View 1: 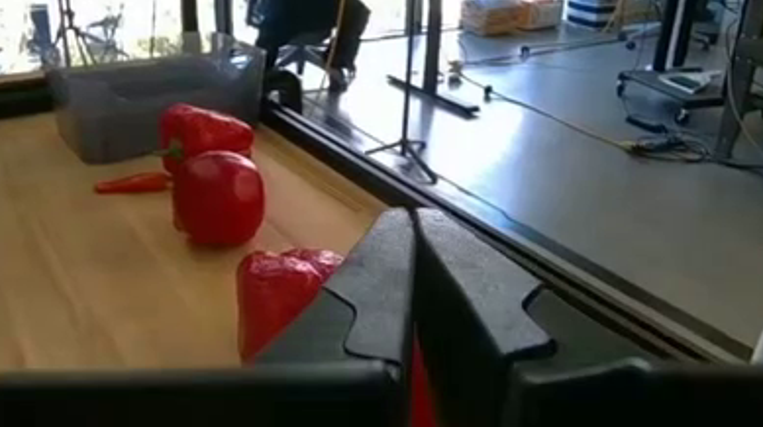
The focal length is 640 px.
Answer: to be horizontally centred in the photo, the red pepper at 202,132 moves right.
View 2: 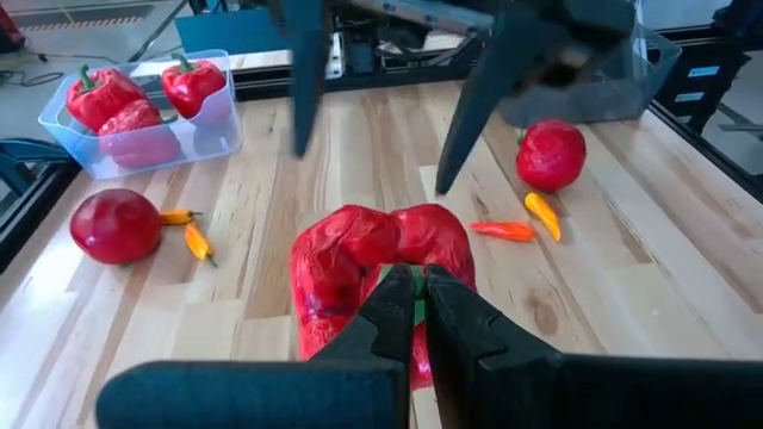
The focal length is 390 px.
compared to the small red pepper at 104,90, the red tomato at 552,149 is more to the right in this shot.
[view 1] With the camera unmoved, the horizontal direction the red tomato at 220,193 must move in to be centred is right.
